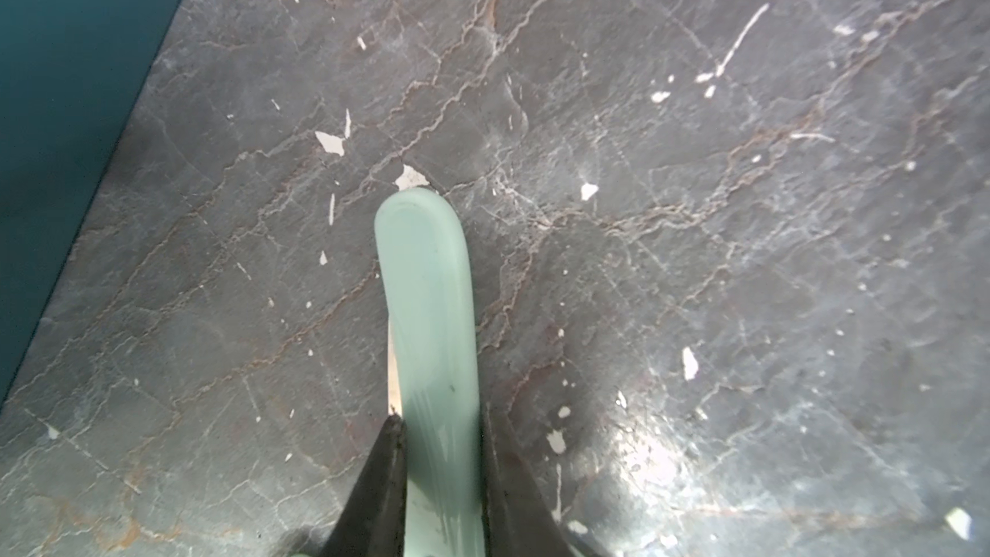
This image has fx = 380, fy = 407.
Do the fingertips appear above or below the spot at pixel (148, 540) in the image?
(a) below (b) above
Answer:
(b)
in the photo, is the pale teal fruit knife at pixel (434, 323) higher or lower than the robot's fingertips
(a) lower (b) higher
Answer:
(b)
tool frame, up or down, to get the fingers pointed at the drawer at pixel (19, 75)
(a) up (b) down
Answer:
(a)
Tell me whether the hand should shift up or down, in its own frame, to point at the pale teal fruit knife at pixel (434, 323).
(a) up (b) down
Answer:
(a)
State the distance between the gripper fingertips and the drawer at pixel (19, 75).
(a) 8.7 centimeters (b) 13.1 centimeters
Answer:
(b)
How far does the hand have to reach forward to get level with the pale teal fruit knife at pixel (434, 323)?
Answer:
0.8 centimeters
